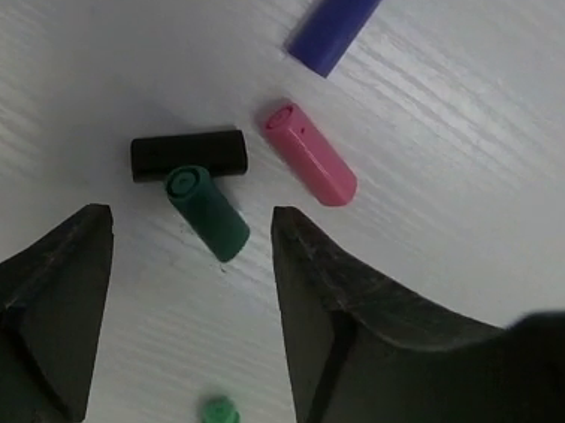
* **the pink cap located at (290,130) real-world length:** 3.2 cm
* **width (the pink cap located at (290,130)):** 1.2 cm
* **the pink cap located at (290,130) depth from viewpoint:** 15.5 cm
